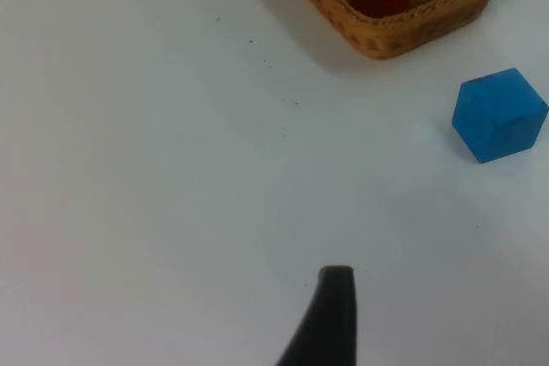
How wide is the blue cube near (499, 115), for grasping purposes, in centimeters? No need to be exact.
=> 7
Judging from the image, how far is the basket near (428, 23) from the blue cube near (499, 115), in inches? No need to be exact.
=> 4
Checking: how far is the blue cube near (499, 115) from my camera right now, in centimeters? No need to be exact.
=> 46
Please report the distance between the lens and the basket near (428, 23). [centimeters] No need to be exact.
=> 53
